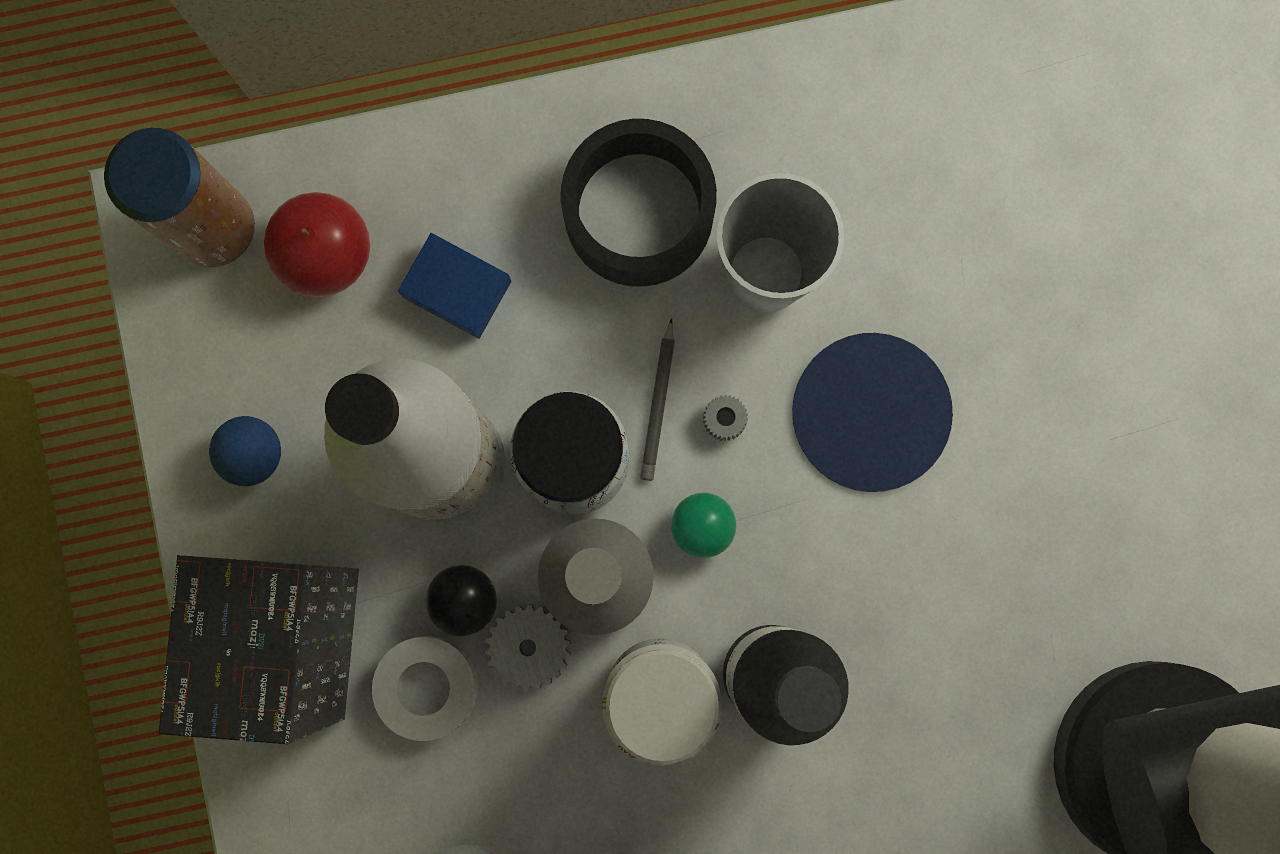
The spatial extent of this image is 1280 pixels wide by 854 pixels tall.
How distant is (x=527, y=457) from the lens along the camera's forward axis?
2.974 ft

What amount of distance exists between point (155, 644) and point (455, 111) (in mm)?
846

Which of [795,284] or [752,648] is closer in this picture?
[752,648]

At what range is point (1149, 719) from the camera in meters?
0.86

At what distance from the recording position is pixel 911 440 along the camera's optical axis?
3.291 feet

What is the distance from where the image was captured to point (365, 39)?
1.62 metres

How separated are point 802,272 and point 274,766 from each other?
44.5cm

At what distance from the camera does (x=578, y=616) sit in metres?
0.89

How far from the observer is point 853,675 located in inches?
39.10

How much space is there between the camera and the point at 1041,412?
1.01 meters

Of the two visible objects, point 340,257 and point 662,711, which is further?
point 340,257

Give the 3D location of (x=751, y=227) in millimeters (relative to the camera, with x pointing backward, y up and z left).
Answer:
(-988, 122, -68)

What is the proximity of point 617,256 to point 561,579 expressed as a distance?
20.7cm

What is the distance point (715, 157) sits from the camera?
1025mm

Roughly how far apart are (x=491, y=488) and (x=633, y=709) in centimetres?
17.9

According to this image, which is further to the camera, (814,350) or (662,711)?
(814,350)

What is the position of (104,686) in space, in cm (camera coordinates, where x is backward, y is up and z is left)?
(-165.3, -26.5, 54.6)
